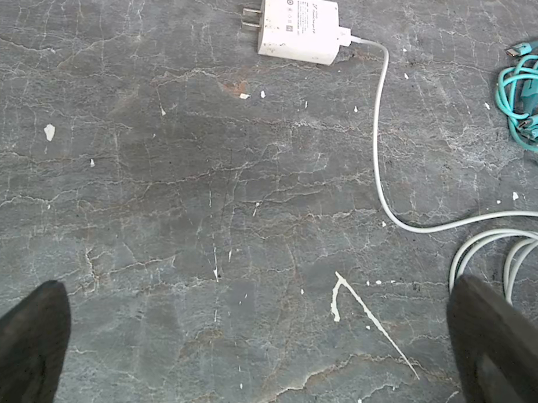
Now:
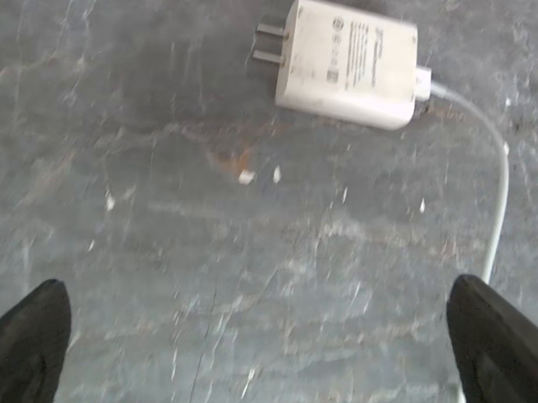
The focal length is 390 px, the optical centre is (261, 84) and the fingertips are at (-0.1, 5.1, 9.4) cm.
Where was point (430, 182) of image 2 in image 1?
[359, 96]
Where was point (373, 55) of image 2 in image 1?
[312, 17]
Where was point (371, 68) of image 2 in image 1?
[312, 24]
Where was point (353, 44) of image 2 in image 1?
[300, 12]
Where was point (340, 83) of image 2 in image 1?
[294, 32]
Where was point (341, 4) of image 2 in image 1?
out of view
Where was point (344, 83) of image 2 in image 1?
[297, 32]
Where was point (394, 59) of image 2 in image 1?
[325, 19]
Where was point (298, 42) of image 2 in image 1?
[268, 11]
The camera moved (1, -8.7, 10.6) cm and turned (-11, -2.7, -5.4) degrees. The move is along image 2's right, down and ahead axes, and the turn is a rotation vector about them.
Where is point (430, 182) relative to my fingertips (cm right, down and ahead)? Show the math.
Same point in image 1: (359, 96)
Lens distortion: small
With the camera's turn undone = (359, 96) rotated by (11, 2.7, 5.4) degrees = (382, 31)
Disparity in y = 31 − 182 = -151 px
Pixels from centre = 31 − 84 = -53 px
Depth = (focal length × move down − pixels from centre × move ahead) ÷ disparity = (390 × (-8.7) − (-53) × 10.6) ÷ (-151) = (-3393 − (-561.8)) ÷ (-151) = -2831.2 ÷ (-151) = 18.7 cm
Right of the camera ≈ 8.1 cm
Down from the camera ≈ 4.4 cm
From the fingertips = (right, down, depth) − fingertips = (8.1, 4.4, 18.7) − (-0.1, 5.1, 9.4) = (8.2, -0.7, 9.3) cm
Between the fingers? no
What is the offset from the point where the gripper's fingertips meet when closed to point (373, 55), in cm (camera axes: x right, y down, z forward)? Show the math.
Same point in image 1: (312, 17)
Lens distortion: small
With the camera's turn undone = (312, 17) rotated by (11, 2.7, 5.4) degrees = (344, -58)
Disparity in y = -58 − 55 = -113 px
Pixels from centre = -58 − 84 = -142 px
Depth = (focal length × move down − pixels from centre × move ahead) ÷ disparity = (390 × (-8.7) − (-142) × 10.6) ÷ (-113) = (-3393 − (-1505.2)) ÷ (-113) = -1887.8 ÷ (-113) = 16.7 cm
Right of the camera ≈ 4.7 cm
Down from the camera ≈ -1.1 cm
From the fingertips = (right, down, depth) − fingertips = (4.7, -1.1, 16.7) − (-0.1, 5.1, 9.4) = (4.8, -6.2, 7.3) cm
Between the fingers? no
